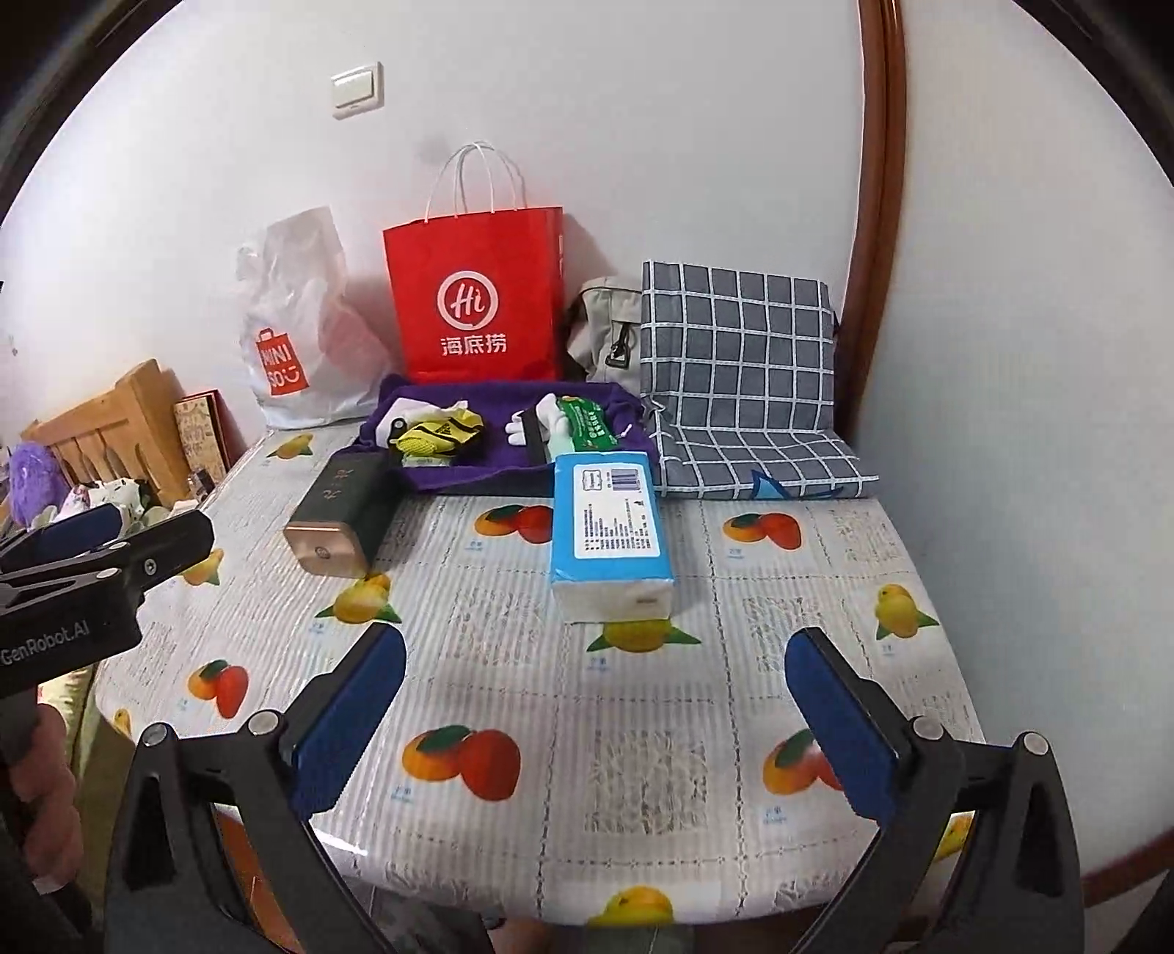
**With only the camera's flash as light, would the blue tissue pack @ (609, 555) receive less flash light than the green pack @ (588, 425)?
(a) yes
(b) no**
b

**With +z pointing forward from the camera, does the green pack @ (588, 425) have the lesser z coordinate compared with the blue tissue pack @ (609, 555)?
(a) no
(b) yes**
a

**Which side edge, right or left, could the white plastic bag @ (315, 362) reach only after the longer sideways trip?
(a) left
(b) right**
b

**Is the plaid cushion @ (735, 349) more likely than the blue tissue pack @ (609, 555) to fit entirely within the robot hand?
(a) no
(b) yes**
a

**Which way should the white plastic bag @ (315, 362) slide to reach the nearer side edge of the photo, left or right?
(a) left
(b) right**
a

